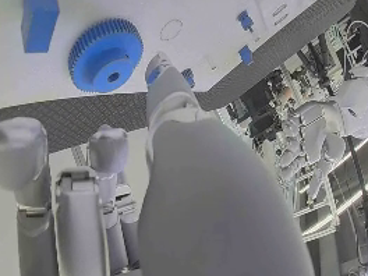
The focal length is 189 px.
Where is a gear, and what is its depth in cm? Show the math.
Position in the image: (106, 56)
Edge pixels: (82, 91), (126, 21)
Size in pixels = √((126 − 82)² + (91 − 21)²) = 83 px
Real size ≈ 5.3 cm
Distance from the camera = focal length × real size / size in pixels = 189 × 5.3 / 83 = 12.1 cm
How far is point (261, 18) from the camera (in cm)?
20.9
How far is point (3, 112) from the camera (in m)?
0.123
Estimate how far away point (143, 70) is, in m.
0.193
